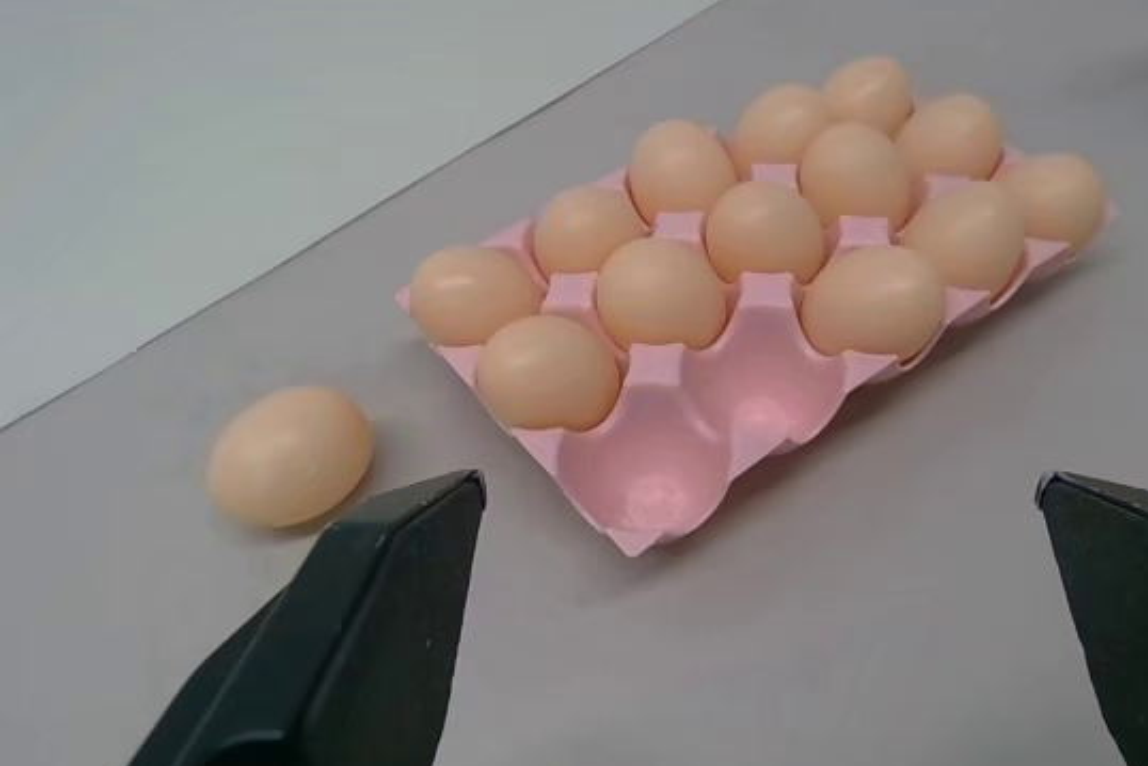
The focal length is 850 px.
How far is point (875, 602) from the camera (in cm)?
23.0
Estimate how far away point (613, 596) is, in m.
0.236
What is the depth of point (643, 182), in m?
0.298
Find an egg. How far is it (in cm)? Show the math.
Position in the image: (295, 449)
Edge pixels: (290, 389), (290, 523)
Apparent size = 523 − 389 = 134 px
Actual size ≈ 3.9 cm
Distance from the camera = focal length × actual size / apparent size = 850 × 3.9 / 134 = 24.7 cm
